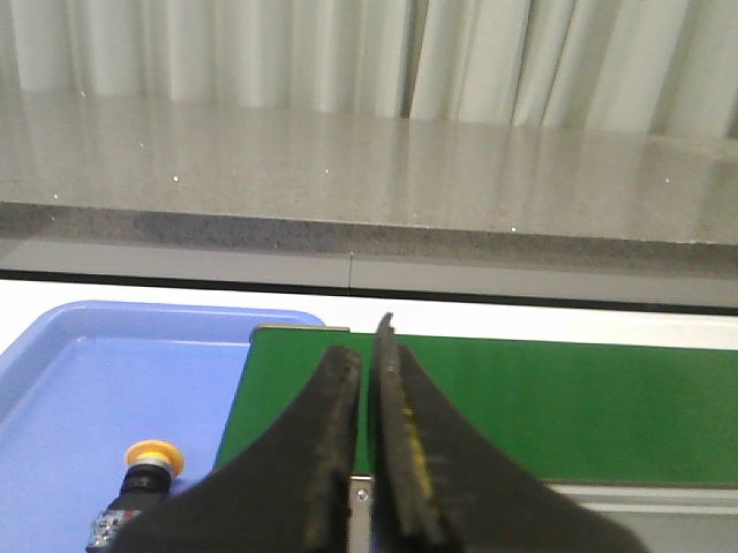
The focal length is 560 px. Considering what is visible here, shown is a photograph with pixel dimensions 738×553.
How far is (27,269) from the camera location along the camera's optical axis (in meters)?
0.63

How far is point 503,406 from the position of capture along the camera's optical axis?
389mm

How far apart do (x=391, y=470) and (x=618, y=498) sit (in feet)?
1.04

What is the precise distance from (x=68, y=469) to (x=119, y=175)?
0.40m

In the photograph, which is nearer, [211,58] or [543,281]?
[543,281]

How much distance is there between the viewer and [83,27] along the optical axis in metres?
1.09

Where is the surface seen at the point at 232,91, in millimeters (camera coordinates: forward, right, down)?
(1158, -281, -325)

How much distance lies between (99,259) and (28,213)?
8.4 cm

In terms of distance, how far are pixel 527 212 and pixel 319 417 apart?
641 millimetres

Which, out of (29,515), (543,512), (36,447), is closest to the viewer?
(543,512)

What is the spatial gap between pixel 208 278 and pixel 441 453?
598 millimetres

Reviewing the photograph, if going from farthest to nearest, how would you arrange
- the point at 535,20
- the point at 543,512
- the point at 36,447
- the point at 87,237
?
1. the point at 535,20
2. the point at 87,237
3. the point at 36,447
4. the point at 543,512

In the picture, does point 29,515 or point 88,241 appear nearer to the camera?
point 29,515

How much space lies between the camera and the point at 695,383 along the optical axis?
0.43 m

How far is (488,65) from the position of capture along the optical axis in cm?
112.2

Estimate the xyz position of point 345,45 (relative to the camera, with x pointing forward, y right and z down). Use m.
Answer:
(1.111, -0.048, -0.402)

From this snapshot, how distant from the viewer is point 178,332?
0.54m

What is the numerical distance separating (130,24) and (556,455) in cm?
109.0

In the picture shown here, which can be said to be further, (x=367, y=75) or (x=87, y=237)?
(x=367, y=75)

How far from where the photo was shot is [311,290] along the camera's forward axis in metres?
0.65

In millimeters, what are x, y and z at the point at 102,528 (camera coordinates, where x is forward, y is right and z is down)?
(327, -154, 159)

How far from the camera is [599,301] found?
0.66 m

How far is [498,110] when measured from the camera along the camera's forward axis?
1156 millimetres
